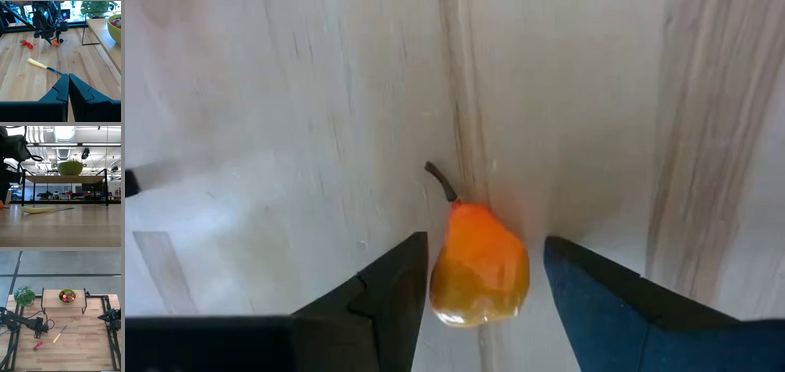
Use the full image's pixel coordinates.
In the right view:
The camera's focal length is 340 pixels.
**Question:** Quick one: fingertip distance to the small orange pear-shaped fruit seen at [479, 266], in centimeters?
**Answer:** 1.5

